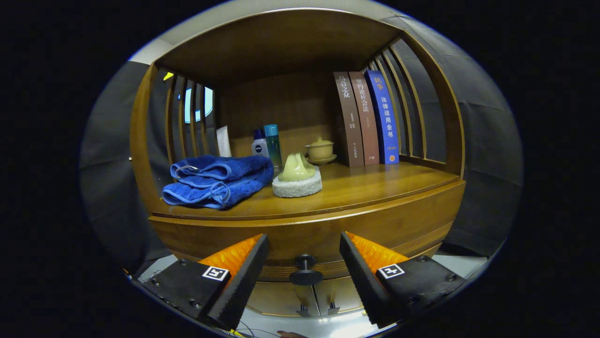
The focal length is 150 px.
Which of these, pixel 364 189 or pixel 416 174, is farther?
pixel 416 174

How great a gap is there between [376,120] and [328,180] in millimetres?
199

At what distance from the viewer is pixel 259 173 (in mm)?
280

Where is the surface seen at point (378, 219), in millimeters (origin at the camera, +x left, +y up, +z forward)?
(-77, -51, 137)

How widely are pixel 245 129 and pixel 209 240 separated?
0.419 m

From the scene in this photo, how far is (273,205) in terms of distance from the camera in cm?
17.7

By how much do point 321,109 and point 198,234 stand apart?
18.78 inches

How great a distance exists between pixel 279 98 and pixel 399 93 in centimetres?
35.5

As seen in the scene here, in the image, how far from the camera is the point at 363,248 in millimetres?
102

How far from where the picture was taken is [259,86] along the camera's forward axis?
417mm

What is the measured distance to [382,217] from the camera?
13.7cm

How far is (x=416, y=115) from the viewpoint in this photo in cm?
22.1

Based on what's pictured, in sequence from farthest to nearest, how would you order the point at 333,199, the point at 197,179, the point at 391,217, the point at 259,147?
1. the point at 259,147
2. the point at 197,179
3. the point at 333,199
4. the point at 391,217

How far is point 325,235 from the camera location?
13.9 cm

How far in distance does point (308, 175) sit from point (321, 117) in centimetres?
32.4

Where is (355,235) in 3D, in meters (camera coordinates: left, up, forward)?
(-0.048, -0.064, 0.126)

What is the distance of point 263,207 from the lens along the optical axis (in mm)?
176

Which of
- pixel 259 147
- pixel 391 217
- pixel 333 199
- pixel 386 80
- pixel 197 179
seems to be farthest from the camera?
pixel 259 147

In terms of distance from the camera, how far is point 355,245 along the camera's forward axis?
0.109 metres

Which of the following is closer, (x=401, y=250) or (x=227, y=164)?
(x=401, y=250)

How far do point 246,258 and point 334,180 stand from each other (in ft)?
0.637

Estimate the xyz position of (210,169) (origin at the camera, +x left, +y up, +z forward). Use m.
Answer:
(0.150, 0.010, 0.215)

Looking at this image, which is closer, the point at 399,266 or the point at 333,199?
the point at 399,266
